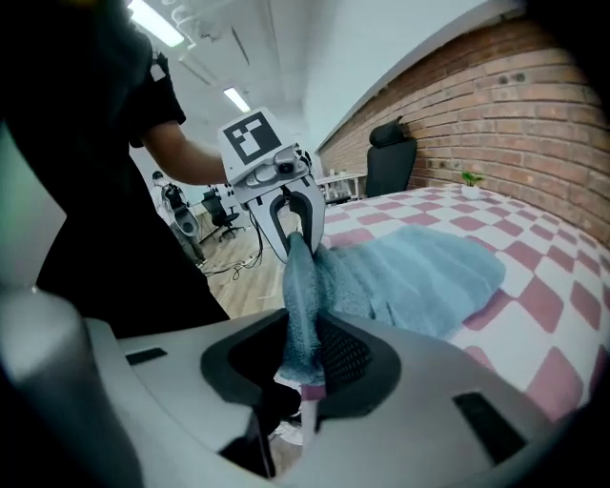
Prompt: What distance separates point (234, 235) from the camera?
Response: 3.08 m.

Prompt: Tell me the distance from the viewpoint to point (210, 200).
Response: 2.81 m.

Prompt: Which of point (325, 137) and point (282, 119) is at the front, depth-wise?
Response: Point (325, 137).

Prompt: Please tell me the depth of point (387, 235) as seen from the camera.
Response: 0.23 m.

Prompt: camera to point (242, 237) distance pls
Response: 2.90 m.

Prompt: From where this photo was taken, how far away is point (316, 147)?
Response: 3.19 m.

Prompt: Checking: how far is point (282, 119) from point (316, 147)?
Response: 1.55 m.

